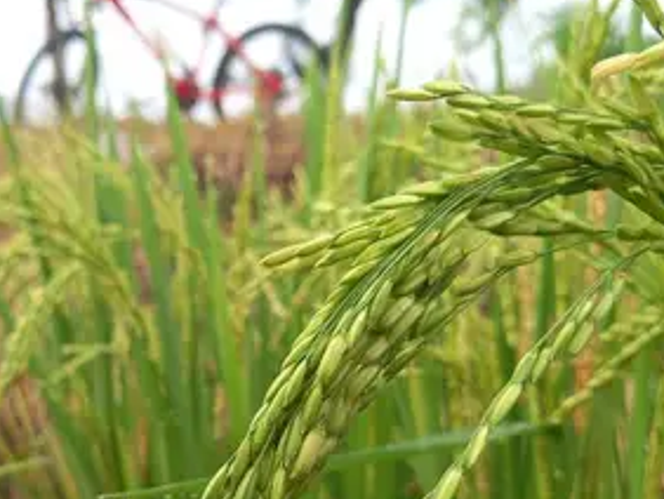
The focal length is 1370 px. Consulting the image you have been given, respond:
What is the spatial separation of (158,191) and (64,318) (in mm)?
231

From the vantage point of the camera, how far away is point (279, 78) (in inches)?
328

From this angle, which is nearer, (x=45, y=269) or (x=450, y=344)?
(x=450, y=344)

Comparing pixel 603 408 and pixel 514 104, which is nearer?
pixel 514 104

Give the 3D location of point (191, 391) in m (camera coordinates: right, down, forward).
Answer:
(-0.16, 0.16, 1.57)

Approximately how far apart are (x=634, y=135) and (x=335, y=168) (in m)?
1.02

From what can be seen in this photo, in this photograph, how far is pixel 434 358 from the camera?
1314 millimetres

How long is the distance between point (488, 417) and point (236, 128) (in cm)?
718

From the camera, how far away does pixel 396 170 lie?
1.81m

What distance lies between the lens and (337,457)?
2.83ft

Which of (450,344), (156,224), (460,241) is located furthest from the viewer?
(156,224)

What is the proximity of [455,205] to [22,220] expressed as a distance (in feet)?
3.50

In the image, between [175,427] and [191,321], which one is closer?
[175,427]

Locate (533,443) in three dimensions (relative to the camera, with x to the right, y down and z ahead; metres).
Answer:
(0.17, 0.17, 1.20)

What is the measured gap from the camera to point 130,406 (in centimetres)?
184

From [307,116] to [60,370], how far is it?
63cm

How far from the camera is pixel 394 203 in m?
0.51

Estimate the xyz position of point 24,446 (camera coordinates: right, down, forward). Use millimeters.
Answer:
(-585, 375, 2567)

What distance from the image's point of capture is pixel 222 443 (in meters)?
1.58

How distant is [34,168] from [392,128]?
20.8 inches

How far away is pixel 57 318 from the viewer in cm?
187

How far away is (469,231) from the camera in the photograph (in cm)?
54

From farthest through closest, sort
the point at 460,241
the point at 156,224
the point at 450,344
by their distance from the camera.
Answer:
the point at 156,224, the point at 450,344, the point at 460,241
